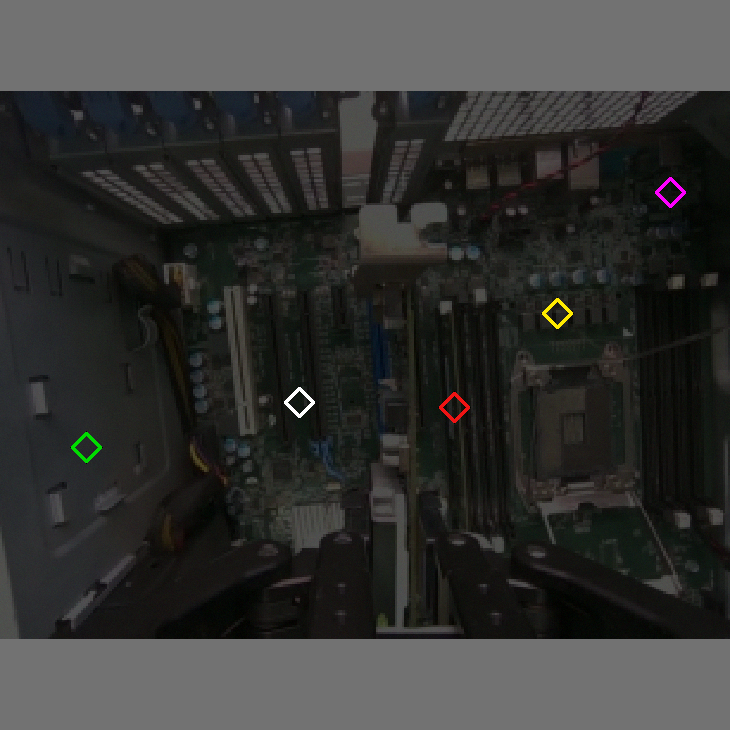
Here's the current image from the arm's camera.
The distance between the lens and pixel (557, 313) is 267 millimeters.
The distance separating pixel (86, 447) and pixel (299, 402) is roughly 121 millimeters.
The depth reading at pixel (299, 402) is 272 millimeters.
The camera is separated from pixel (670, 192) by 270 millimeters.
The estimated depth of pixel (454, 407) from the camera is 271 millimeters.
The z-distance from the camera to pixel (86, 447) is 174 millimeters.
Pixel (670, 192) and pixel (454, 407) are 186 millimeters apart.
